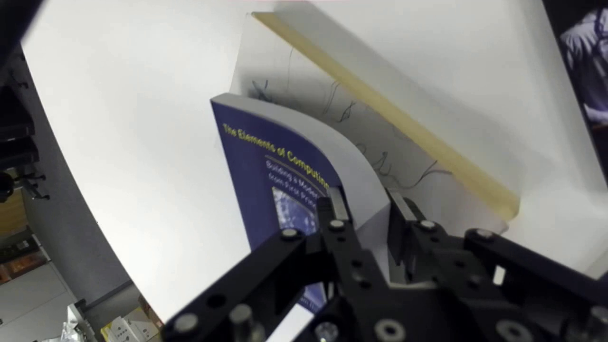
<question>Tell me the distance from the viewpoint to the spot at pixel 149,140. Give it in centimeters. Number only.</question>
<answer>47.1</answer>
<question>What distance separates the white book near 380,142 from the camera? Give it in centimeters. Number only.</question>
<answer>23.0</answer>
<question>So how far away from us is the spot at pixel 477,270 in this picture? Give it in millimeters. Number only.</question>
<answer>93</answer>
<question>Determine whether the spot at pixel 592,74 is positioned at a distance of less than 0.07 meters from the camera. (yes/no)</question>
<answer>No.</answer>
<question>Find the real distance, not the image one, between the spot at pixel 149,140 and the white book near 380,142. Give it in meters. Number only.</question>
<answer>0.365</answer>
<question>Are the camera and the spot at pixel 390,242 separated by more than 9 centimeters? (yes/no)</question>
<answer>Yes.</answer>
